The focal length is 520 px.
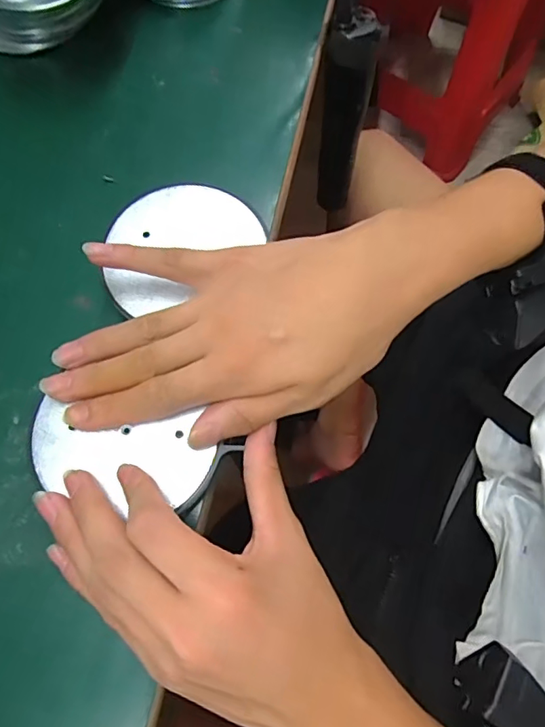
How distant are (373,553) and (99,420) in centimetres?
26.9

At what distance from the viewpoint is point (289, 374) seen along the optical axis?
250 mm

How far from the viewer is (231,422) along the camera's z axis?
0.257 meters

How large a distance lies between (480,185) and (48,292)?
249mm

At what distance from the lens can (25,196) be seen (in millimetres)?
325

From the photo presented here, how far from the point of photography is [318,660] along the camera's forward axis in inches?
9.02

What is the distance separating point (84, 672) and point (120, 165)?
0.284 metres

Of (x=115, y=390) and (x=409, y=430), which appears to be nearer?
(x=115, y=390)

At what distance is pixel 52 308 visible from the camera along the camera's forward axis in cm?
30.1

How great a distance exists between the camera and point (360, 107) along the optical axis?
425 mm

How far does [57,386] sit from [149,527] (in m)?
0.093

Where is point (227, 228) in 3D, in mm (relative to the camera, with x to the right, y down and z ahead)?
(-27, -81, 308)

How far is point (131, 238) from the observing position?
30.8 centimetres

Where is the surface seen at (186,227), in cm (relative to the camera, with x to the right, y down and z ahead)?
(-5.1, -8.1, 30.9)

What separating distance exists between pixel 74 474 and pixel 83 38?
1.013 feet

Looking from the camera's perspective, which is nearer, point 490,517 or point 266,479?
point 266,479

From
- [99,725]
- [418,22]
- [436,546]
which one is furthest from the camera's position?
[418,22]

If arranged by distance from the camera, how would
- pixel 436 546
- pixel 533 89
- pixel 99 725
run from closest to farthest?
pixel 99 725, pixel 436 546, pixel 533 89

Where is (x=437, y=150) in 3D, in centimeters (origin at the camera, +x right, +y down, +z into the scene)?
(36.5, -47.1, 114.1)

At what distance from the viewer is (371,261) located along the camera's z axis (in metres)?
0.244

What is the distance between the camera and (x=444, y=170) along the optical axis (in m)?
1.183

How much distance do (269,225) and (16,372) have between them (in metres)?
0.169

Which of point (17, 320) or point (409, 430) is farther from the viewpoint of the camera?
point (409, 430)
